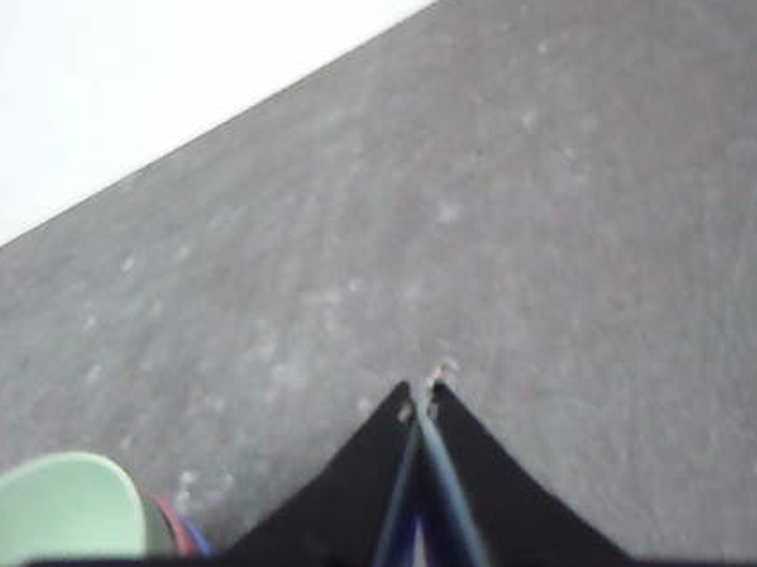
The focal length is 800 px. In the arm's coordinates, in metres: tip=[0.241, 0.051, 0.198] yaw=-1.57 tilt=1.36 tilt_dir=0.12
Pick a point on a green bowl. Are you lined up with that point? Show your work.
Green bowl: pixel (70, 503)
Where the gripper would land, going straight down: below the picture
Offset right in the picture ≈ -0.215 m
Offset up in the picture ≈ 0.118 m
Picture right, in the arm's axes = (cos(yaw), sin(yaw)) = (cos(-1.57), sin(-1.57)) = (0.001, -1.000)
Picture up, in the arm's axes = (-sin(yaw), cos(yaw)) = (1.000, 0.001)
Move = offset right * picture right + offset up * picture up = -0.215 * (0.001, -1.000) + 0.118 * (1.000, 0.001) = (0.118, 0.215) m
New position = tip + move = (0.241, 0.051) + (0.118, 0.215) = (0.359, 0.266) m
Length of the move = sqrt(0.118^2 + 0.215^2) = 0.245 m
Lined up (within 0.02 m)? 0.245 >= 0.02, so no
